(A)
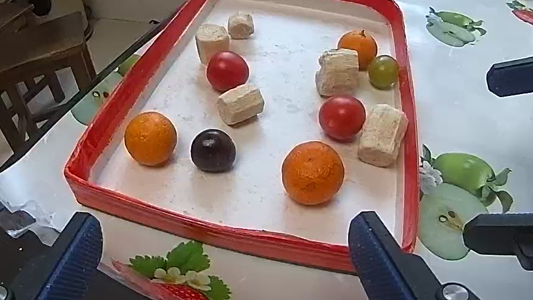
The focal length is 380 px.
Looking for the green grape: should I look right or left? right
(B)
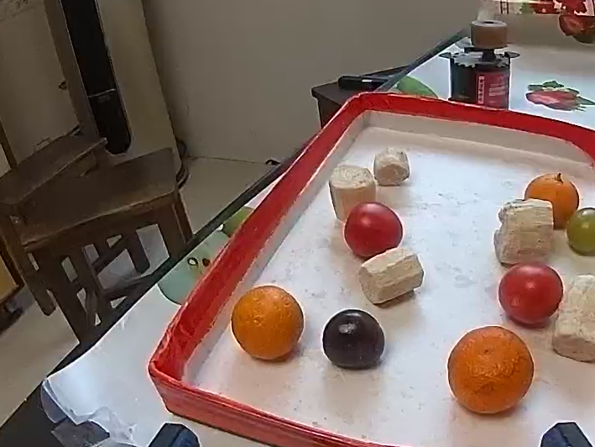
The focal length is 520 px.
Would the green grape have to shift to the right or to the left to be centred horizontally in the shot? left
